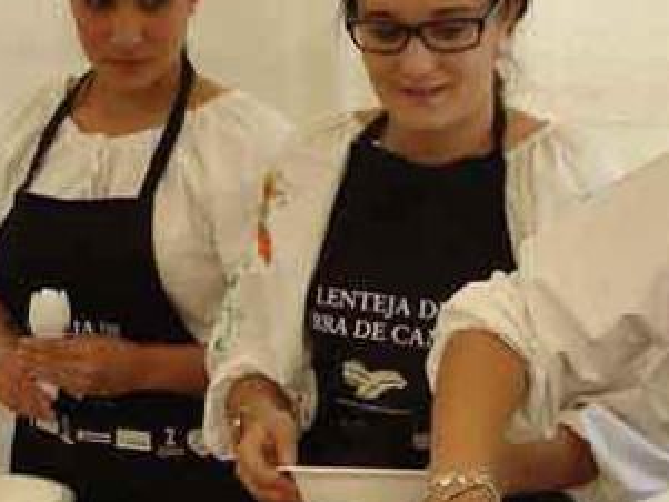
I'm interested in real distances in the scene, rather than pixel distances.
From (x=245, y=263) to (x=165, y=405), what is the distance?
28 cm

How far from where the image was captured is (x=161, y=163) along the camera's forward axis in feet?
8.52

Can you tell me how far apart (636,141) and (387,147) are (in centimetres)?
67

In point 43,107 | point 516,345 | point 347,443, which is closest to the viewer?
point 516,345

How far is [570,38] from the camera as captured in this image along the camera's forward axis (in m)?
2.97

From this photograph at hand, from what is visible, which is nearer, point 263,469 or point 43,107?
point 263,469

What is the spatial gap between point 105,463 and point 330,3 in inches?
49.5

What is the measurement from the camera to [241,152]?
259 centimetres

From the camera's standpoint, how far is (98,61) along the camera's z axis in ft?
8.61

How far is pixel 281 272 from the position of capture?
91.9 inches

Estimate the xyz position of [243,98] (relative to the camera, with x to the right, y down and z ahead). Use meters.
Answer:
(-0.14, -0.23, 2.66)

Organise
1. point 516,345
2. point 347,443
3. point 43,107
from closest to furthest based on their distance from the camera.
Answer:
point 516,345, point 347,443, point 43,107

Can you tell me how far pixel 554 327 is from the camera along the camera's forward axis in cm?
173

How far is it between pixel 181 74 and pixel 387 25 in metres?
0.59

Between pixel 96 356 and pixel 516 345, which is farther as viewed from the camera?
pixel 96 356

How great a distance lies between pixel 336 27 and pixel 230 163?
962 mm

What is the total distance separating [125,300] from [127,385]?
0.50 feet

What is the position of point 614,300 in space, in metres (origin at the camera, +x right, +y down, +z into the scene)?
(0.28, 0.05, 1.72)

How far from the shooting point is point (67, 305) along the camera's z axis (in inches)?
101

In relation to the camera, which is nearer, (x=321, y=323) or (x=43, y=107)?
(x=321, y=323)

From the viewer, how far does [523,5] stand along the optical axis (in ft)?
7.37

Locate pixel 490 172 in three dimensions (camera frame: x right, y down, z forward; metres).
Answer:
(0.20, -0.10, 2.27)

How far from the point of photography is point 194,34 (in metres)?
3.70
